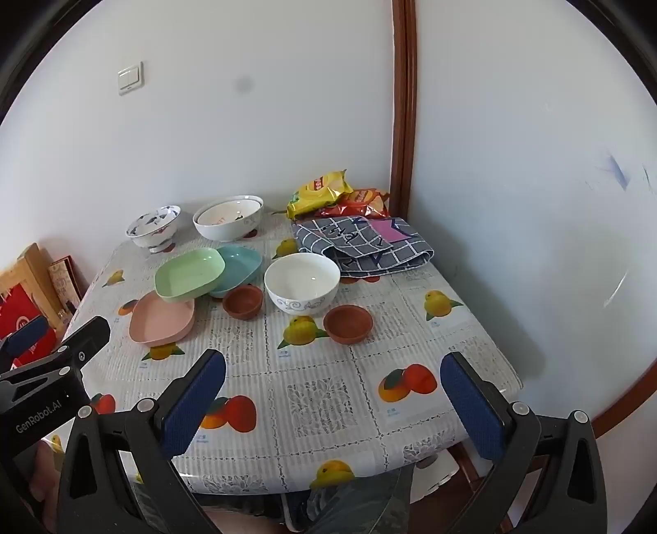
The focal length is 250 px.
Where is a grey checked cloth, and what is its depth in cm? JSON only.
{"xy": [366, 247], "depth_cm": 52.6}
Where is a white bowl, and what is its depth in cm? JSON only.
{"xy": [302, 282], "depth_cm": 45.1}
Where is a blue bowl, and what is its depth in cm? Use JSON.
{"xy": [242, 262], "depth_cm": 52.7}
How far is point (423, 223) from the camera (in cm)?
74.3
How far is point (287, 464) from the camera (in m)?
0.234
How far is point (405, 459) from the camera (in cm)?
24.4
